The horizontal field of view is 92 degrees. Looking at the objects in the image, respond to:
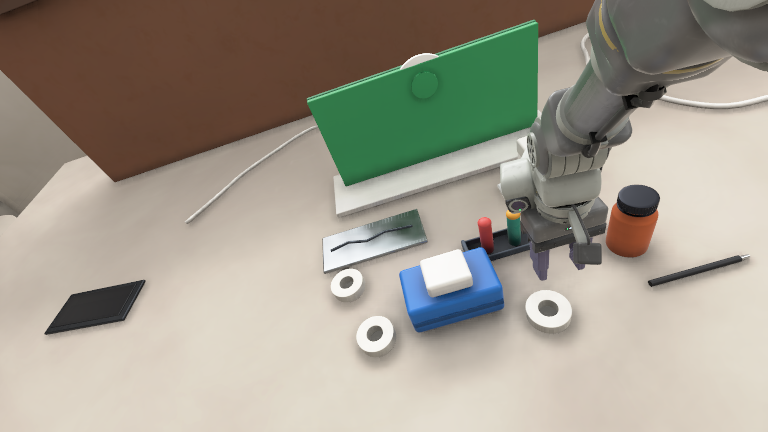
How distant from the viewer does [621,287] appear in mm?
567

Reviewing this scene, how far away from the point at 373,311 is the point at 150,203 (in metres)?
0.899

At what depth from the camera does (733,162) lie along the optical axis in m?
0.670

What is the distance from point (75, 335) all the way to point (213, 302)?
345mm

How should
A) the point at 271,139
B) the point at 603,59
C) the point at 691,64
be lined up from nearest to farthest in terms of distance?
1. the point at 691,64
2. the point at 603,59
3. the point at 271,139

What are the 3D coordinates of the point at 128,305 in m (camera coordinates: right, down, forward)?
(-0.580, 0.203, 0.840)

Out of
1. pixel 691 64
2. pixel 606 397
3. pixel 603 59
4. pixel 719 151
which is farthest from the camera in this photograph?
pixel 719 151

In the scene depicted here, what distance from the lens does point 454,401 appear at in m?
0.519

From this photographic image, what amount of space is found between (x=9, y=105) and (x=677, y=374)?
3083mm

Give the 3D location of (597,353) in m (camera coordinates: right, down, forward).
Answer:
(0.295, 0.190, 0.512)

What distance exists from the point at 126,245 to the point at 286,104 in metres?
0.638

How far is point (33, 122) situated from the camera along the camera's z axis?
217.1cm

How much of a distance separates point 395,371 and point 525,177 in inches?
13.67

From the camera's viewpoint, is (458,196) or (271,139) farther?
(271,139)

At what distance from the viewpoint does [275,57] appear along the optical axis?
1.141m

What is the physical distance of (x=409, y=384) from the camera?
553 mm

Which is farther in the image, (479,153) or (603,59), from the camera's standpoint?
(479,153)

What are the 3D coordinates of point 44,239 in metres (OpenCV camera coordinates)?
(-1.091, 0.076, 1.189)

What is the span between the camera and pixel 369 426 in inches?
20.76

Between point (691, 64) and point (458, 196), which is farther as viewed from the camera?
point (458, 196)

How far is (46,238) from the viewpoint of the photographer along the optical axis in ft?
3.905

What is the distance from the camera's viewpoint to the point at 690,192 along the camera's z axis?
65.1cm

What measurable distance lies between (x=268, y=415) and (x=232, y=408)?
7.1cm
